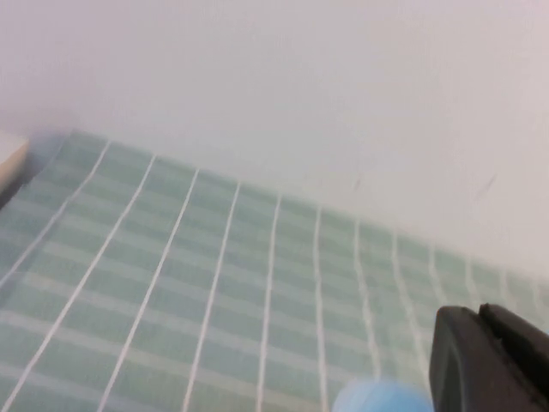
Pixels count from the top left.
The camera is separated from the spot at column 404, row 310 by 49.6 cm.
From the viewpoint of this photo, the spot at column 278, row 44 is 51.1 cm away.
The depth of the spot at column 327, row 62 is 52.1 cm.
